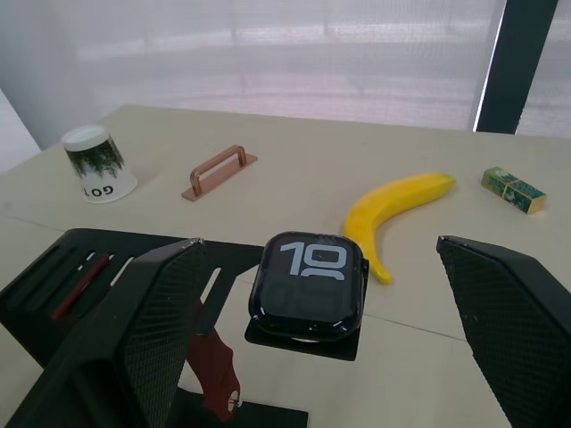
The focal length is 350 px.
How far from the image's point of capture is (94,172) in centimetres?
48.0

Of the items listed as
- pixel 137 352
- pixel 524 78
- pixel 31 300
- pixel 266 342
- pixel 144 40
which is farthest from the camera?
pixel 144 40

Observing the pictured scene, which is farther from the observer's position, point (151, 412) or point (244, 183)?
point (244, 183)

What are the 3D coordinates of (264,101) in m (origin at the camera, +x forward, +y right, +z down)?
(0.823, -0.050, -0.259)

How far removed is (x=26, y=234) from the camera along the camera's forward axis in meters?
0.45

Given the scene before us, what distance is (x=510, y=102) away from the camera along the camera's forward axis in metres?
0.63

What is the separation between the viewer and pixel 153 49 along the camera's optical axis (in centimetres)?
85.4

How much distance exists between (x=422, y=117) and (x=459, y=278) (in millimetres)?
699

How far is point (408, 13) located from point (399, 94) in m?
0.14

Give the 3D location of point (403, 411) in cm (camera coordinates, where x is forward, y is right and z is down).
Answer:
(23.8, 8.1, 13.8)

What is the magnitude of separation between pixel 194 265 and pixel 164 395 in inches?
1.25

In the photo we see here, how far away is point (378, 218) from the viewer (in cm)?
38.3

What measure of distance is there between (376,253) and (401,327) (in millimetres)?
89

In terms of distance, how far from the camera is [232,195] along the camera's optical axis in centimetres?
48.3

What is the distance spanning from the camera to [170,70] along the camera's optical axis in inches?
34.37

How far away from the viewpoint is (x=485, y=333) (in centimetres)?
8.0

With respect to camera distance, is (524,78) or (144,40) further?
(144,40)

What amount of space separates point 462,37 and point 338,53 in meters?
0.23

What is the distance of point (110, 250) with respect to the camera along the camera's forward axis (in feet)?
0.55

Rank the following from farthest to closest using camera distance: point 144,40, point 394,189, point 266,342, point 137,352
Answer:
point 144,40, point 394,189, point 266,342, point 137,352

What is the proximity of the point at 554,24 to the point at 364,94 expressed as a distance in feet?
1.06

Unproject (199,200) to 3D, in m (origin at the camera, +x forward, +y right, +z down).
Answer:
(0.480, -0.118, -0.015)

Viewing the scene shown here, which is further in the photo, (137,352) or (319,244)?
(319,244)
